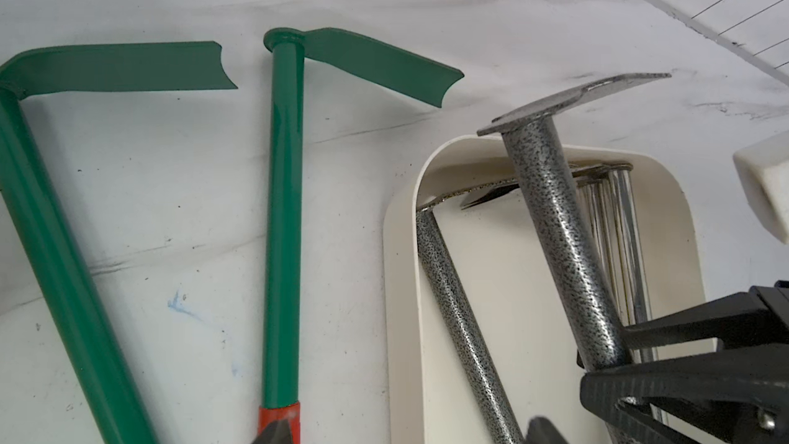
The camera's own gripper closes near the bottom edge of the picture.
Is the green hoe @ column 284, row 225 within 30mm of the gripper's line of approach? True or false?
false
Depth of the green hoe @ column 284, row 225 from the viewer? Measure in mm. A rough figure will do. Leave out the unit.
267
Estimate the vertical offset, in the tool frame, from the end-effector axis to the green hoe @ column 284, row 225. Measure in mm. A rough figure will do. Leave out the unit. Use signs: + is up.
-46
